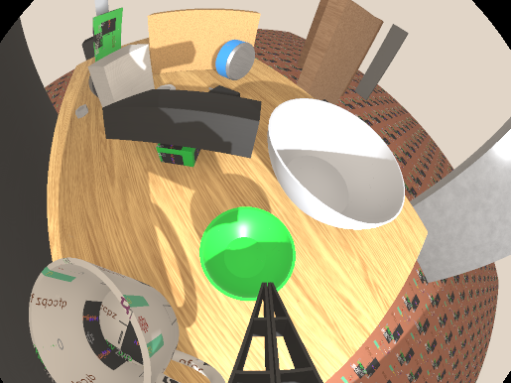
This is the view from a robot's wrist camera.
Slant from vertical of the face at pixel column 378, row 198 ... 27 degrees
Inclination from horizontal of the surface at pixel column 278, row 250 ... 49 degrees
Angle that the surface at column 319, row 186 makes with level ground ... 0 degrees
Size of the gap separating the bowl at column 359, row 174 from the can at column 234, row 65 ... 6.8 in
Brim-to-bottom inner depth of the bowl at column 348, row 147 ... 2.7 in
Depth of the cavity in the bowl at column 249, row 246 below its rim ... 1.0 in
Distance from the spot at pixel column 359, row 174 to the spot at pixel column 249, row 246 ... 6.9 in
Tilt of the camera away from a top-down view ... 32 degrees
